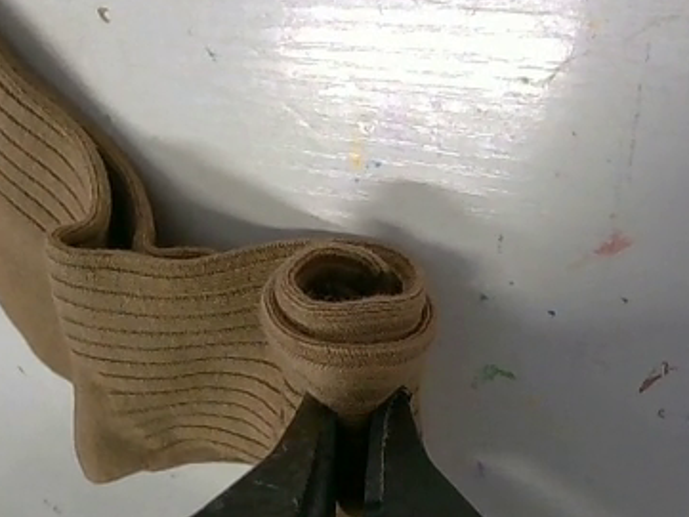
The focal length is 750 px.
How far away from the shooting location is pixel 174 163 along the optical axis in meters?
0.16

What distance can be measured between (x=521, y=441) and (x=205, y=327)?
0.07 meters

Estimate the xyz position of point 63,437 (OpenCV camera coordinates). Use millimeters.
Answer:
(-97, 62, 260)

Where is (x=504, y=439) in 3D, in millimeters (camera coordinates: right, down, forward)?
(34, 39, 156)

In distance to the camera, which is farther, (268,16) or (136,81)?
(136,81)

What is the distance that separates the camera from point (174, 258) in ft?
0.52

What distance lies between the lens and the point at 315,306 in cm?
12.9

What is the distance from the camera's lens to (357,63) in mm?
127

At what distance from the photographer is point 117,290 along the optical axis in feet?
0.54

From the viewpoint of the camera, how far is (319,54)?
13.0 cm

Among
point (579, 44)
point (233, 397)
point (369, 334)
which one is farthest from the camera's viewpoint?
point (233, 397)

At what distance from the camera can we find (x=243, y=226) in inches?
6.32

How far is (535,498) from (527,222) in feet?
0.23

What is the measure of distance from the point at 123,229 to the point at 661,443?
0.396 feet

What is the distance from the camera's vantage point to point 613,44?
0.344ft

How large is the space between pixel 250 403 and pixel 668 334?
0.10 m

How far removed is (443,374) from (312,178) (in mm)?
49

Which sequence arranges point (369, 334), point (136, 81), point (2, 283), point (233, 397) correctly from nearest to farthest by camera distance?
point (369, 334) < point (136, 81) < point (233, 397) < point (2, 283)

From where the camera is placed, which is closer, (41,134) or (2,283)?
(41,134)

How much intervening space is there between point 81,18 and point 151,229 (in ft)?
0.14

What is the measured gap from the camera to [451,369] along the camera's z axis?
0.15 metres

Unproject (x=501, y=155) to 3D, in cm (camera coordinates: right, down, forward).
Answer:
(2.5, -1.7, 12.2)

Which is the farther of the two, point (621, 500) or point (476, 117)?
point (621, 500)
